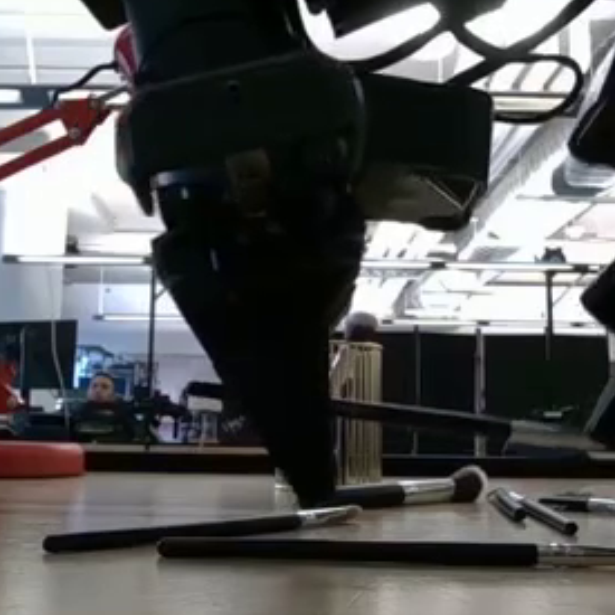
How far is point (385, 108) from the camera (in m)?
0.233
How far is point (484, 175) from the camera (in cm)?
23.3
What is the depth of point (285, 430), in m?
0.230
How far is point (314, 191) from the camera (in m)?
0.217
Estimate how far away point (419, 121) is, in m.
0.232
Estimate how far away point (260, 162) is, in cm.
16.5
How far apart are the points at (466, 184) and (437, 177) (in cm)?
1.1
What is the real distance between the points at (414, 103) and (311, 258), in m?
0.066
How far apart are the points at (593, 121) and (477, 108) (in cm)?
5.6
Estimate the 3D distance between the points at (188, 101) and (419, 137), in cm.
9.7
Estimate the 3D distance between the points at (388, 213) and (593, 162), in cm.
8.0
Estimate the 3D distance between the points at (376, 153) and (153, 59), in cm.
11.1
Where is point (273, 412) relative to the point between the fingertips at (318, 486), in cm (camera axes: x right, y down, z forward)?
-1.4, -2.4, -0.7
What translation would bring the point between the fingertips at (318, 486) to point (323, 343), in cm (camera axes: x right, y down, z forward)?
0.1, -4.6, -1.0
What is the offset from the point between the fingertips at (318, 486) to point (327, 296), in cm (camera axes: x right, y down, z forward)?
0.2, -6.0, -1.2
